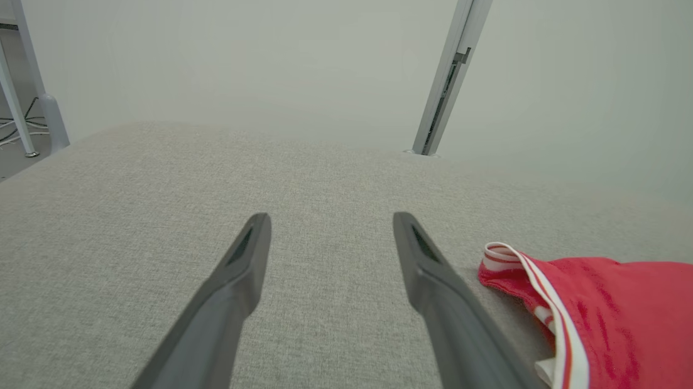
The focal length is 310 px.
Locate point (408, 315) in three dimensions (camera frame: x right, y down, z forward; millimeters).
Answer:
(43, 85, 215)

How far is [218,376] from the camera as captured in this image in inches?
2.42

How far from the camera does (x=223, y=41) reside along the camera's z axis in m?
0.730

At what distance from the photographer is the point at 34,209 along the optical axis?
250 mm

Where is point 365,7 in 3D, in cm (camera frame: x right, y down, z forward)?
(4.3, -41.7, 68.5)

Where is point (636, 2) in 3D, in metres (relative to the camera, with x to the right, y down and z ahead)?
(0.643, -0.427, 0.658)

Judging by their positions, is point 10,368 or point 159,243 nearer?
point 10,368

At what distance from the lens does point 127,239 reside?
0.233m

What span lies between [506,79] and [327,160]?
1.940 feet

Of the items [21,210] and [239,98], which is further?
[239,98]

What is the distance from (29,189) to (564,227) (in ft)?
1.836

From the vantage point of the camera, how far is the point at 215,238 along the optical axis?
0.247 metres

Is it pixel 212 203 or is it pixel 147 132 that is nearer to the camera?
pixel 212 203

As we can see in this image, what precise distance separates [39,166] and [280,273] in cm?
32.2

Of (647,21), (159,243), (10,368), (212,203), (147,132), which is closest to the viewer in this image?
(10,368)

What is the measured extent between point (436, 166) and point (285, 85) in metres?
0.492

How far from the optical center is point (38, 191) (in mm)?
275

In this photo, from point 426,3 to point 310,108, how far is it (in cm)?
35.8

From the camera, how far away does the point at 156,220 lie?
25.6 centimetres

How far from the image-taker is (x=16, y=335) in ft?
0.531

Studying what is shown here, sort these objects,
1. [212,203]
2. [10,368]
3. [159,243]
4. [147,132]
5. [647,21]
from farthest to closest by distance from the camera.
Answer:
[647,21], [147,132], [212,203], [159,243], [10,368]

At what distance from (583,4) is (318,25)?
1.930 feet

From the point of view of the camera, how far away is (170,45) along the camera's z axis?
2.418 ft
